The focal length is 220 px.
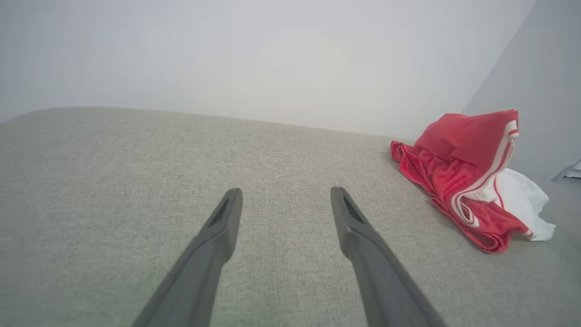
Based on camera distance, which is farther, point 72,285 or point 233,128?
point 233,128

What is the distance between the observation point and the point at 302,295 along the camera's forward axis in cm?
16.7

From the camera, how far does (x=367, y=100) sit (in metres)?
0.58

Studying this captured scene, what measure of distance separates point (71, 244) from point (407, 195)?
337 mm

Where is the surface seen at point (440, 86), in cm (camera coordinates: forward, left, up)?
(61.4, -42.1, 19.8)

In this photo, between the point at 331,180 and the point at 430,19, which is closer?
the point at 331,180

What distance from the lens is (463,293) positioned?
19.1 cm

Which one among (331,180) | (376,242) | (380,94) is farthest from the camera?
(380,94)

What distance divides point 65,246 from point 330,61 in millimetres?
515

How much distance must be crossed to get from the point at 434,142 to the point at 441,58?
38.3 centimetres

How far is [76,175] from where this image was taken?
0.22 metres

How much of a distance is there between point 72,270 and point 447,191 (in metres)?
0.38

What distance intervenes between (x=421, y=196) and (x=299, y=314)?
0.21 metres

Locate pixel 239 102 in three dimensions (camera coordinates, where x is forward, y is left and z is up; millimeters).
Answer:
(511, 113, 126)

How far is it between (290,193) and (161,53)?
1.258 feet

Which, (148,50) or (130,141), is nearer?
(130,141)

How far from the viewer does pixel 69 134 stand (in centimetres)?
27.4

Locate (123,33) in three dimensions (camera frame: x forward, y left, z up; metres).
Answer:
(0.387, 0.296, 0.222)

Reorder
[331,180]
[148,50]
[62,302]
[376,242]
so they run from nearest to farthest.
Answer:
[376,242]
[62,302]
[331,180]
[148,50]

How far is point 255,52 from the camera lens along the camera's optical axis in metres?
0.46

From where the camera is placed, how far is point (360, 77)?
0.54 meters

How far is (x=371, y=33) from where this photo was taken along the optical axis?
48.6cm

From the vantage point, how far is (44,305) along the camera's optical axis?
5.33 inches
